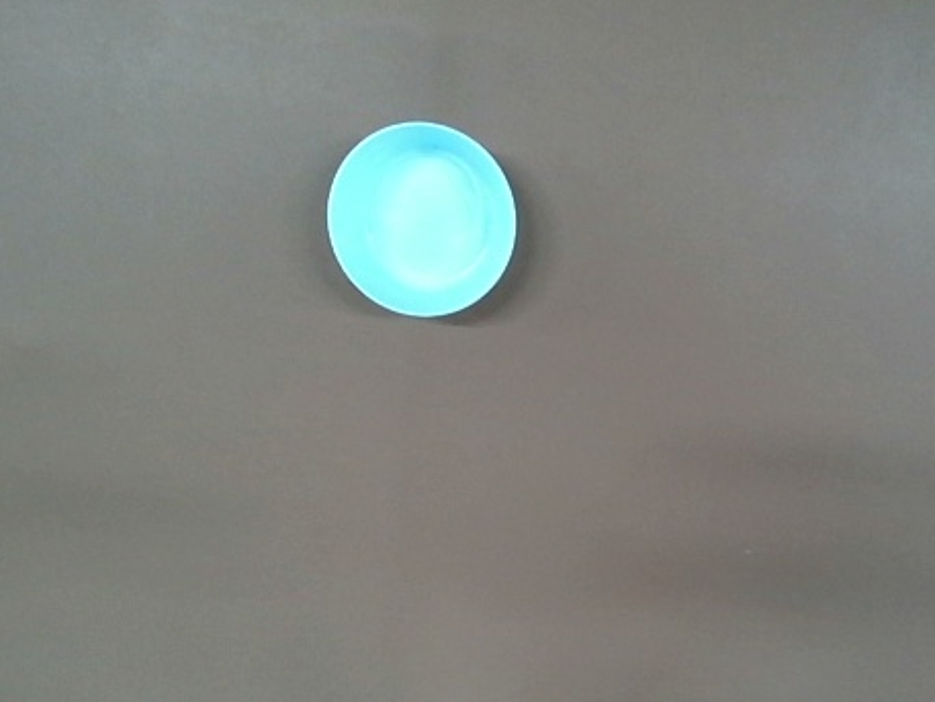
Wider than 200 millimeters? I mean the blue bowl. Return JSON.
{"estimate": false}
